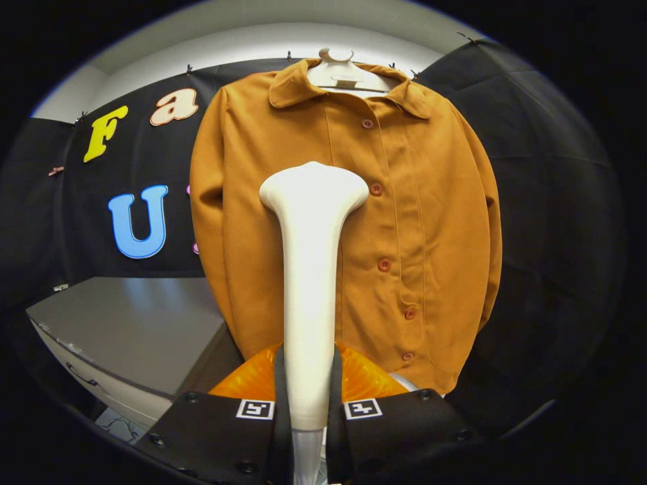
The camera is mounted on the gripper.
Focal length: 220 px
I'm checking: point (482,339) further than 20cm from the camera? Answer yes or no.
Yes.
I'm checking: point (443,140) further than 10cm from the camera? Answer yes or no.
Yes.
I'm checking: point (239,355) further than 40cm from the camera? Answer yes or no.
No.
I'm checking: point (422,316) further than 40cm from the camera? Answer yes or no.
No.
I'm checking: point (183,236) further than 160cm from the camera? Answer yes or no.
No.
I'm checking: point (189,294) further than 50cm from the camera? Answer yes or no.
No.
